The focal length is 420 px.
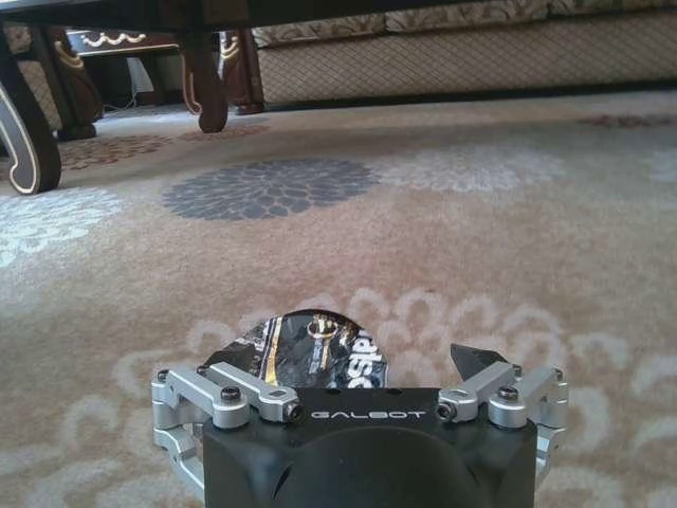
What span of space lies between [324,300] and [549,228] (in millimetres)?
275

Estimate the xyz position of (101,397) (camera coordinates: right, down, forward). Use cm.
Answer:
(-15.2, 9.2, 27.0)

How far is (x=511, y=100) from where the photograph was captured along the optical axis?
5.146 feet

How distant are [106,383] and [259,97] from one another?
1.696 meters

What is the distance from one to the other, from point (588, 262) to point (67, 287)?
511 millimetres

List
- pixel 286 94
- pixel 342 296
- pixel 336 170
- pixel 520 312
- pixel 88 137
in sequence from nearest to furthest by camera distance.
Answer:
pixel 520 312
pixel 342 296
pixel 336 170
pixel 88 137
pixel 286 94

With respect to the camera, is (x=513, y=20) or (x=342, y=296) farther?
(x=513, y=20)

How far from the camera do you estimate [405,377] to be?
0.264 meters

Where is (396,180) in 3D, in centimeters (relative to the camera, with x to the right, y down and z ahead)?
(10.3, -12.5, 67.9)

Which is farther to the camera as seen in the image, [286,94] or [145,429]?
[286,94]

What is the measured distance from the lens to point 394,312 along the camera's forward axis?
332 mm

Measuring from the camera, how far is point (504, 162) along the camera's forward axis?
730 millimetres

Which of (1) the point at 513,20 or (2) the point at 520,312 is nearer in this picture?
(2) the point at 520,312

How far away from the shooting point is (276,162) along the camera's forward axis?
876mm

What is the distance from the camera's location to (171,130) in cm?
150.5

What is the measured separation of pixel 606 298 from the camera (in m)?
0.324

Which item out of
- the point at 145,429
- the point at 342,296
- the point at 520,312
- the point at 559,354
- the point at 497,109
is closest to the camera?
the point at 145,429

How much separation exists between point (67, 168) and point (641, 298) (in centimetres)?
115.5

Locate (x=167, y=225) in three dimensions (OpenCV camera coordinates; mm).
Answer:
(-227, -42, 568)

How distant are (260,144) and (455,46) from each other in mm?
874

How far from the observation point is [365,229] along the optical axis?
0.500 m

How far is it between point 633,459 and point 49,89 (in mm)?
1708

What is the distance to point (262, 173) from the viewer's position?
0.805 metres
